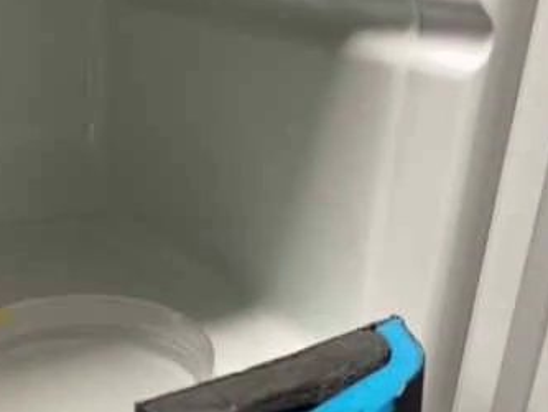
distance from camera to point x=234, y=173 - 346 millimetres.
viewer distance to point x=66, y=251 - 391 millimetres.
spatial distance point x=209, y=56 to point x=66, y=251 - 128 millimetres.
measured distance point x=127, y=208 to point x=109, y=261 - 61 millimetres.
3D distance between point x=282, y=137 and point x=234, y=173 - 44 millimetres.
